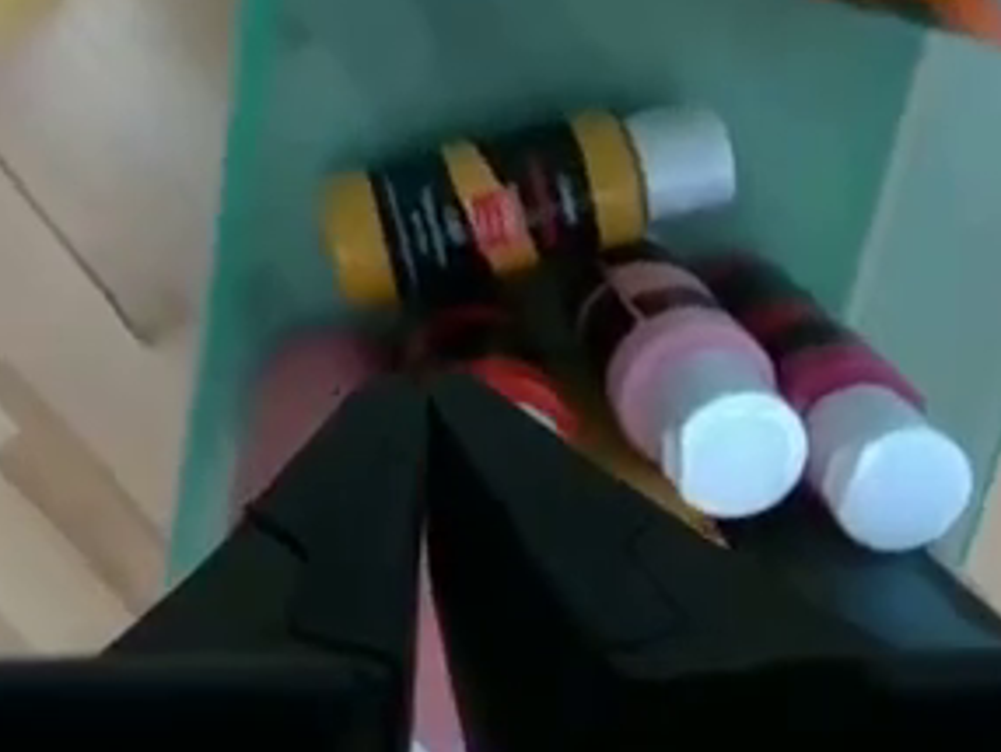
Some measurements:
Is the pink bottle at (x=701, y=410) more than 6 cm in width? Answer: no
